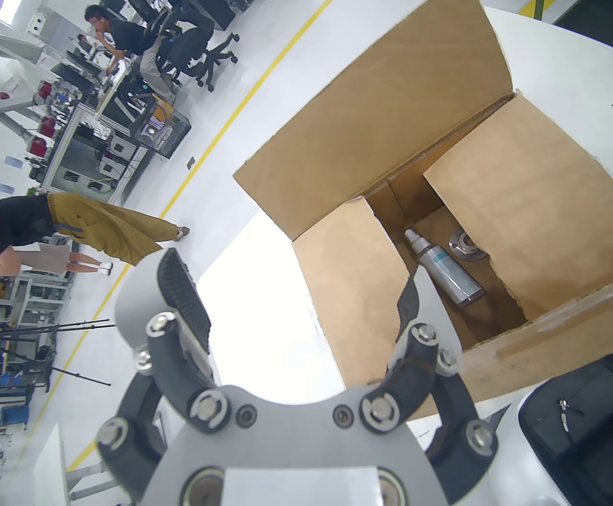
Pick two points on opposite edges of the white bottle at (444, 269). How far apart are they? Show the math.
Physical span: about 13.9 cm
Edge pixels: (408, 229), (474, 301)
Span in the image = sqrt((474 - 408)^2 + (301 - 229)^2) = 98 px
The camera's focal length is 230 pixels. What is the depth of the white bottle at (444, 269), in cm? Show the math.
Depth = focal length * physical span / span in the image = 230 * 13.9 / 98 = 32.6 cm
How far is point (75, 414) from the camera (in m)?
2.58
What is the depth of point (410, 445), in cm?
5.4
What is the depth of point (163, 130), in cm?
239.3
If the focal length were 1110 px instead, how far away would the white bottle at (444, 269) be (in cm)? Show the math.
Depth = focal length * physical span / span in the image = 1110 * 13.9 / 98 = 157.4 cm
